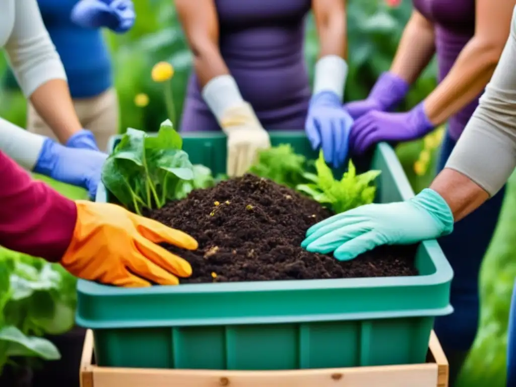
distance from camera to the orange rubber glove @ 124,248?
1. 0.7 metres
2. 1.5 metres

2. 1.5 metres

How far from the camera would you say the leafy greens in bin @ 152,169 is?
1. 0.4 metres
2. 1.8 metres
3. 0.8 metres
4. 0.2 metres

2. 1.8 metres

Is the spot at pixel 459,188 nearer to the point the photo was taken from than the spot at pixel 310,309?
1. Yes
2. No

2. No

